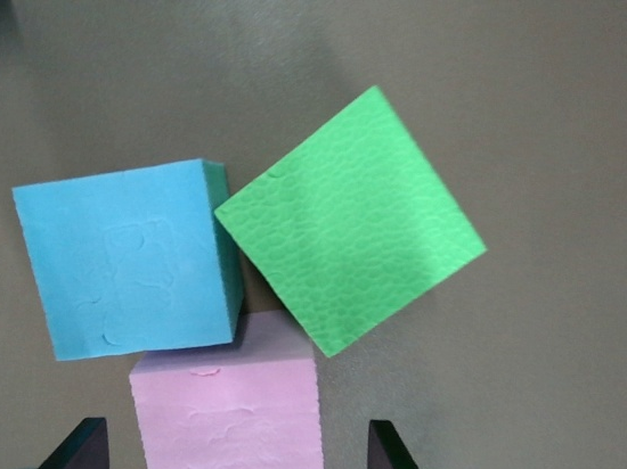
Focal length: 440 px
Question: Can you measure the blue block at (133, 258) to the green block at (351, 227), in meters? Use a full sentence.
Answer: A straight line from the blue block at (133, 258) to the green block at (351, 227) would be 0.069m long.

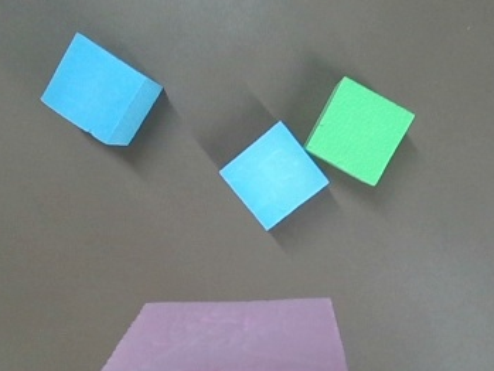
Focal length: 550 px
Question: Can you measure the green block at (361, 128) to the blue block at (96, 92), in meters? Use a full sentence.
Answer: A straight line from the green block at (361, 128) to the blue block at (96, 92) would be 0.200m long.

